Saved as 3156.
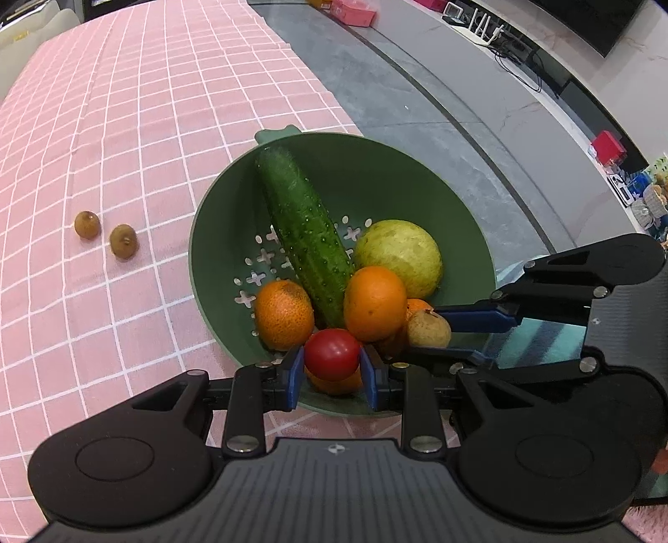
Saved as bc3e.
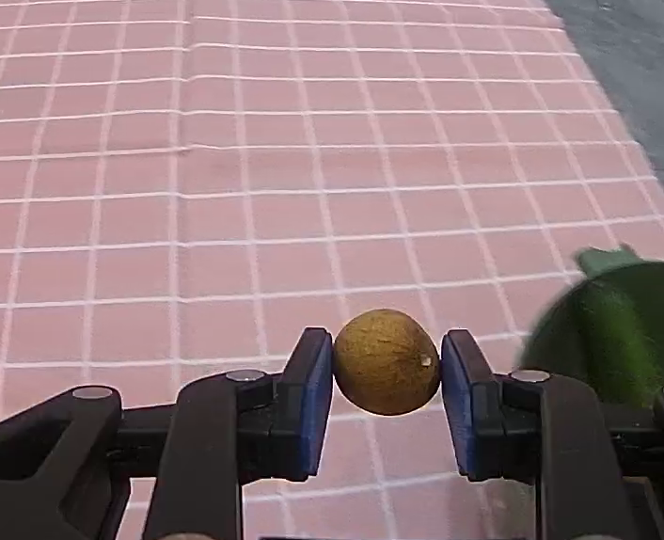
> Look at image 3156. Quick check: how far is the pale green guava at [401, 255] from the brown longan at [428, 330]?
6.3 centimetres
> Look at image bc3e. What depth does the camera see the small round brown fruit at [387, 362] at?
14.6 centimetres
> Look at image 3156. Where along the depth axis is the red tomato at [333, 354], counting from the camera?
14.6 centimetres
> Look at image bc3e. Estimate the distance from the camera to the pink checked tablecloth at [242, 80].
50.5 centimetres
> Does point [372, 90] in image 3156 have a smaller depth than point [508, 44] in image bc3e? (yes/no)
No
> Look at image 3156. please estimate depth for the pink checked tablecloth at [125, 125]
28.1 centimetres
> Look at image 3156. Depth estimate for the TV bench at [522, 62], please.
108.2 centimetres
